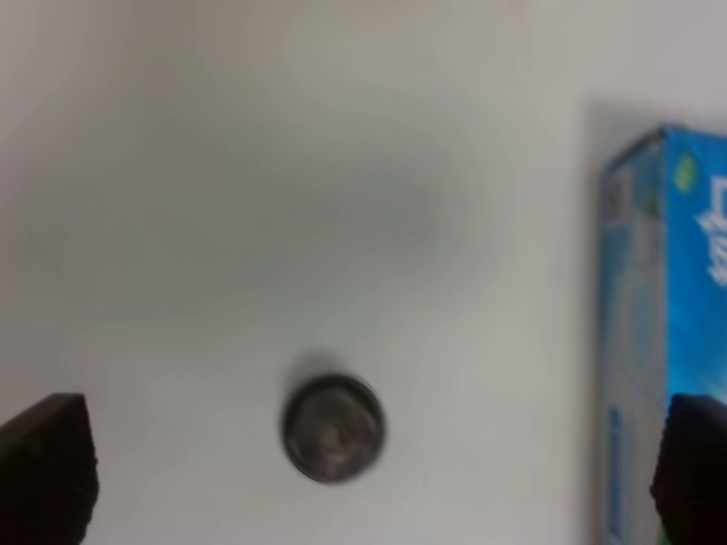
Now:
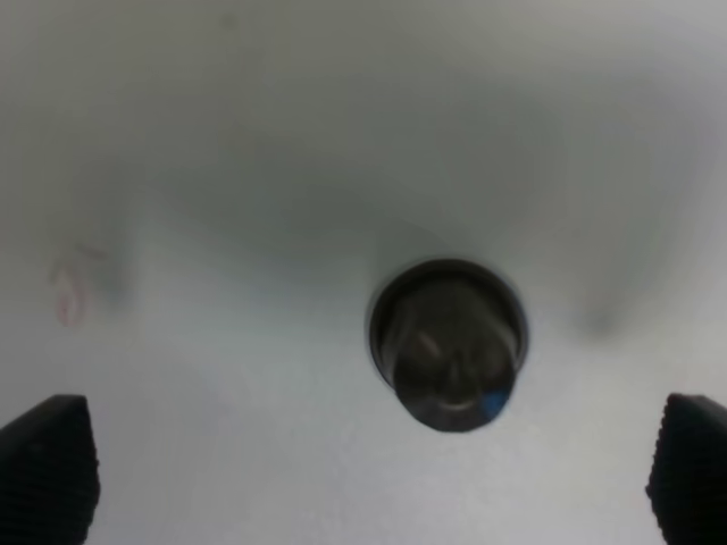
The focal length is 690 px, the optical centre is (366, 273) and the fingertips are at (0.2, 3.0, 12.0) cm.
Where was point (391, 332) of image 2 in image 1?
[296, 423]
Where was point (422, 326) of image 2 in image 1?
[314, 411]
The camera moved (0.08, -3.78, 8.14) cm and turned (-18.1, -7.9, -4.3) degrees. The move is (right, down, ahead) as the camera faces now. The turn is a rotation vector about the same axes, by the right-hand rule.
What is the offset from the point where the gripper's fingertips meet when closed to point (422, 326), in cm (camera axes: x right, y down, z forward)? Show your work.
Match in image 1: (314, 411)
Lens distortion: small
With the camera's turn undone = (314, 411) rotated by (18.1, 7.9, 4.3) degrees = (408, 190)
Shift in y = 190 - 326 = -136 px
Pixels from centre = 190 - 273 = -83 px
Depth = (focal length * move down - pixels from centre * move ahead) / shift = (690 * (-3.78) - (-83) * 8.14) / (-136) = (-2608.2 - (-675.62)) / (-136) = -1932.58 / (-136) = 14.2 cm
Right of the camera = (x - centre x) * depth / focal length = (422 - 366) * 14.2 / 690 = 1.2 cm
Down from the camera = (y - centre y) * depth / focal length = (326 - 273) * 14.2 / 690 = 1.1 cm
From the fingertips = (right, down, depth) - fingertips = (1.2, 1.1, 14.2) - (0.2, 3.0, 12.0) = (1.0, -1.9, 2.2) cm
Is that point where the fingertips would close? no
